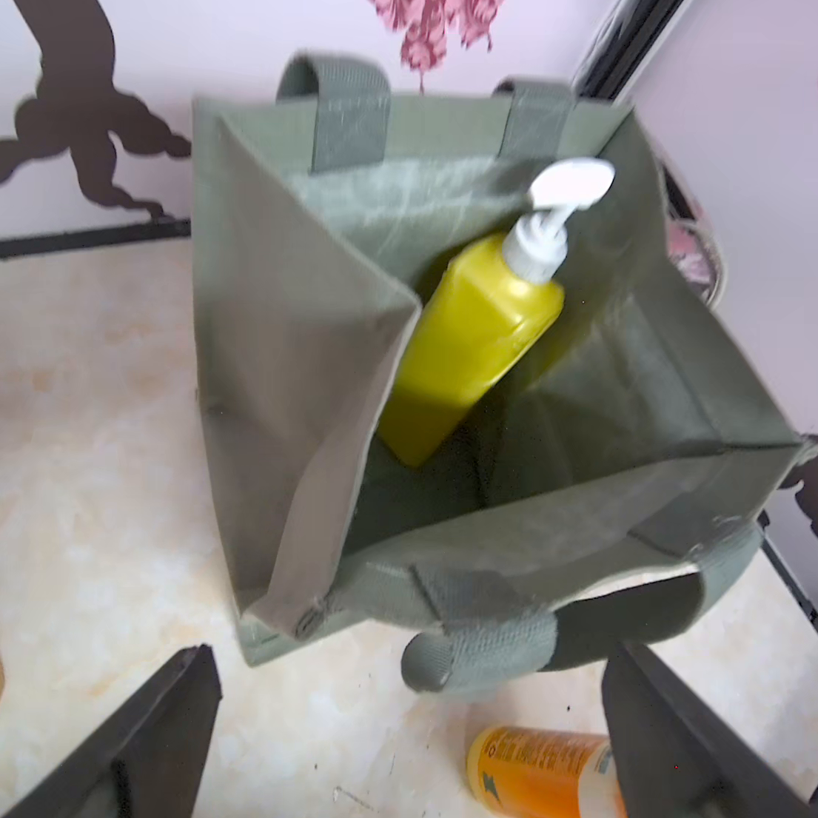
Is the yellow AXE pump bottle at x=468, y=346 at a distance of less than 40 cm from the tips of the gripper fingers? Format: JSON
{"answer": true}

